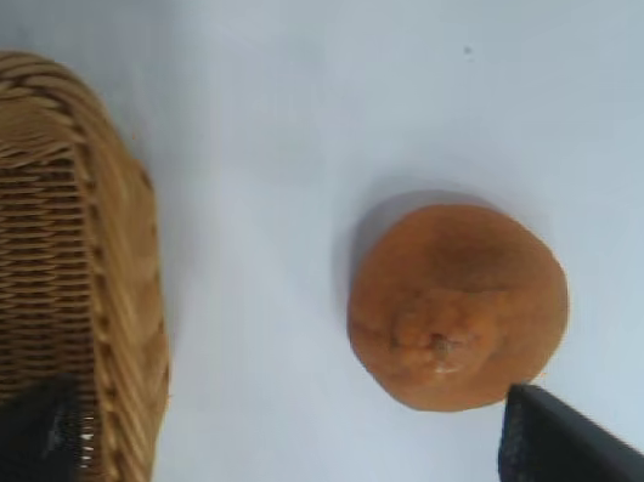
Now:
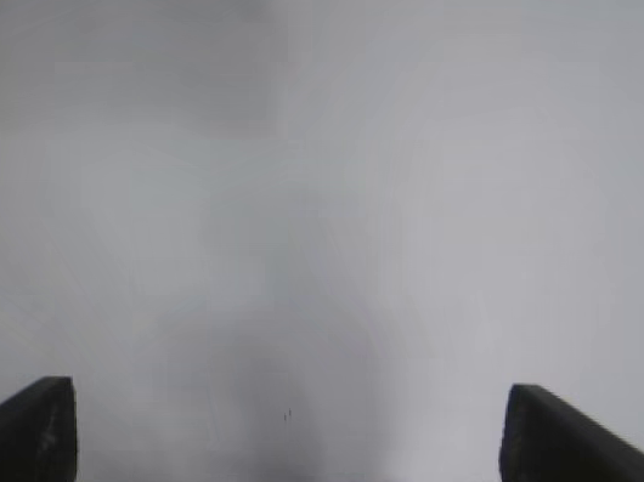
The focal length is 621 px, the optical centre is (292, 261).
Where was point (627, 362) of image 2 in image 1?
out of view
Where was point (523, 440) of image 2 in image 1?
on the gripper
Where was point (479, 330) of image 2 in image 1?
out of view
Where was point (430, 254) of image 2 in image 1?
out of view
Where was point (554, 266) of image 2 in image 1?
out of view
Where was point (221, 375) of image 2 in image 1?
out of view
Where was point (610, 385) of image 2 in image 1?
out of view
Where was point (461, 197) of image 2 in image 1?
out of view
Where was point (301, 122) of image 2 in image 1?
hidden
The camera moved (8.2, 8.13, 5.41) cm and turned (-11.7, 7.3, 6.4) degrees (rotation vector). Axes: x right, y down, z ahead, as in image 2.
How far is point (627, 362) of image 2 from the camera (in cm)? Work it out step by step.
In image 1: out of view, so can't triangulate
Depth ≈ 29.2 cm
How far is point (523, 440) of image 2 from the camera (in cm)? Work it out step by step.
In image 1: it moves with the camera, so can't triangulate
Depth ≈ 11.3 cm
